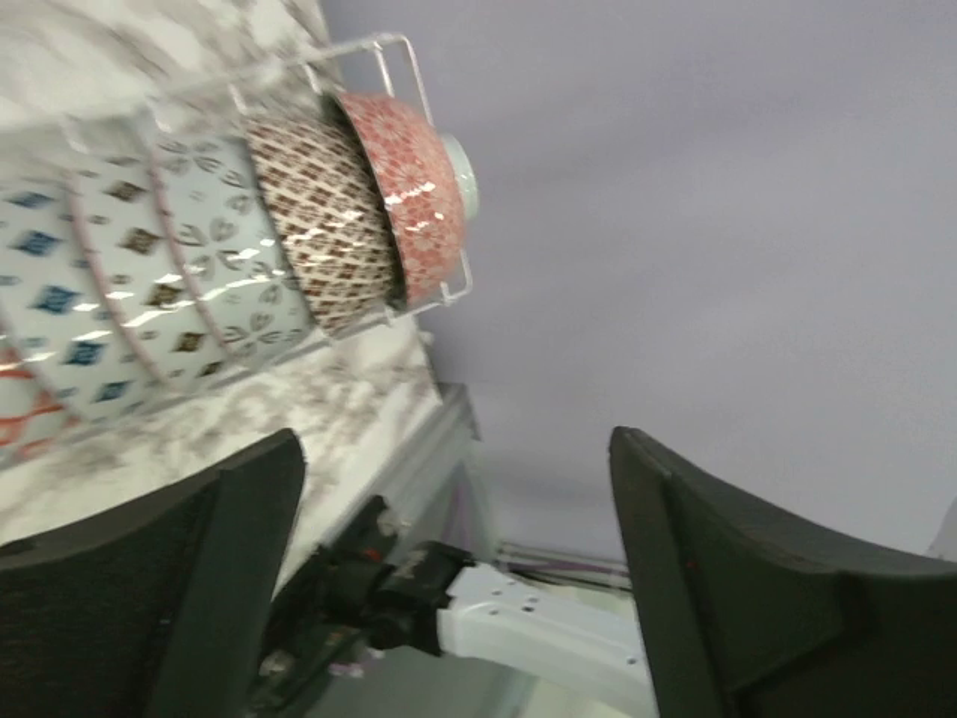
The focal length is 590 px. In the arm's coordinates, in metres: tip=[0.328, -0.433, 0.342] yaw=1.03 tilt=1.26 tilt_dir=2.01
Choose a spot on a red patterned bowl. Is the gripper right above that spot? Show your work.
Red patterned bowl: pixel (420, 168)
Spot straight below the gripper: (61, 421)
Error right in the picture: about 0.090 m
Error up in the picture: about 0.115 m
Picture right, in the arm's axes = (cos(yaw), sin(yaw)) = (cos(1.03), sin(1.03)) = (0.515, 0.857)
Picture up, in the arm's axes = (-sin(yaw), cos(yaw)) = (-0.857, 0.515)
Move = error right * picture right + error up * picture up = 0.090 * (0.515, 0.857) + 0.115 * (-0.857, 0.515) = (-0.052, 0.136) m
New position = tip + move = (0.328, -0.433) + (-0.052, 0.136) = (0.276, -0.297) m
Length of the move = sqrt((-0.052)^2 + 0.136^2) = 0.146 m
Lined up (within 0.02 m)? 0.146 >= 0.02, so no
